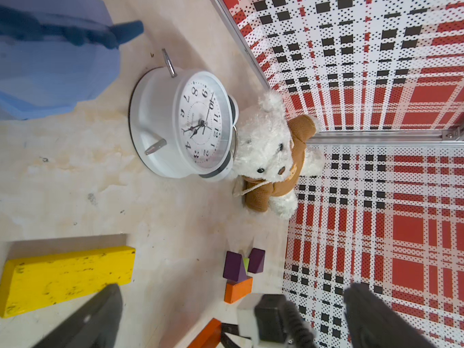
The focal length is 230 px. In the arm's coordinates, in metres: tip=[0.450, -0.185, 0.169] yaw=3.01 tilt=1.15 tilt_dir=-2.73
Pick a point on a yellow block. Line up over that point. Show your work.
Yellow block: at (41, 281)
Spot straight below the gripper: (46, 245)
Error right in the picture ≈ -0.008 m
Error up in the picture ≈ -0.018 m
Picture right, in the arm's axes = (cos(yaw), sin(yaw)) = (cos(3.01), sin(3.01)) = (-0.991, 0.131)
Picture up, in the arm's axes = (-sin(yaw), cos(yaw)) = (-0.131, -0.991)
Move = error right * picture right + error up * picture up = -0.008 * (-0.991, 0.131) + (-0.018) * (-0.131, -0.991) = (0.010, 0.017) m
Goal = tip + move = (0.450, -0.185) + (0.010, 0.017) = (0.460, -0.168) m
Distance to move = sqrt(0.010^2 + 0.017^2) = 0.01972 m
Lined up already (within 0.02 m)? 0.01972 < 0.02, so yes
